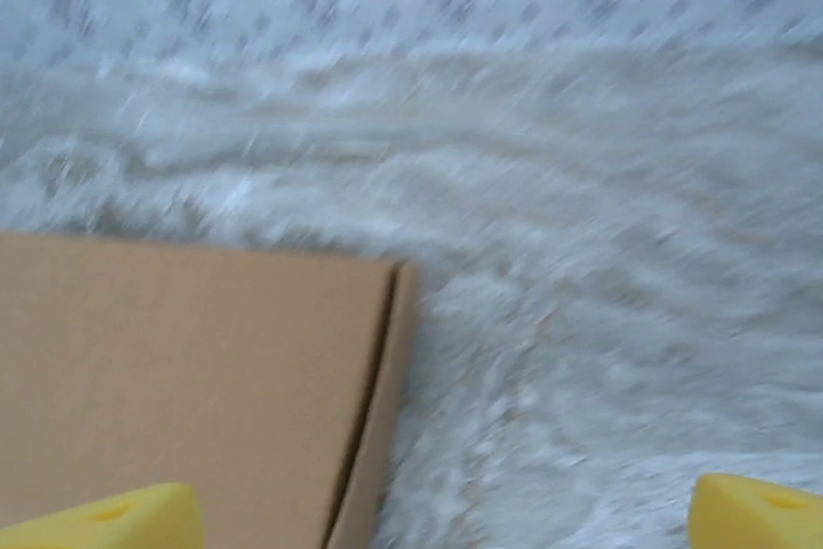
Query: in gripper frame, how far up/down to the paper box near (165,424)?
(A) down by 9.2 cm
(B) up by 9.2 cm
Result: A
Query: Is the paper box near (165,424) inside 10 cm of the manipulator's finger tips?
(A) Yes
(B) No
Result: B
